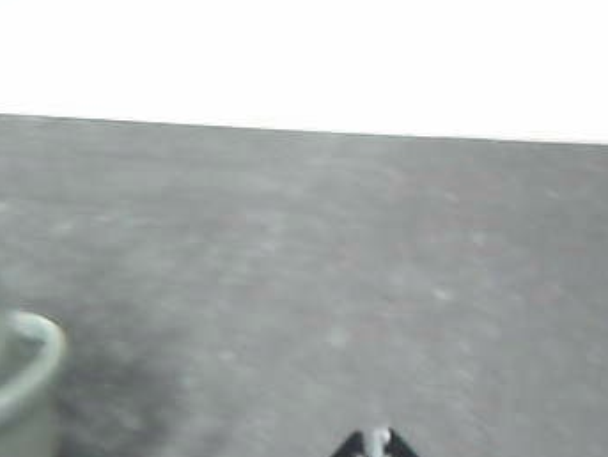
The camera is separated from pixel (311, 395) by 48 centimeters.
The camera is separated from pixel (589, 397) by 45 centimeters.
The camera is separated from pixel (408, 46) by 76 centimeters.
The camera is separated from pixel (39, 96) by 90 centimeters.
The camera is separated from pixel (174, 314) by 57 centimeters.
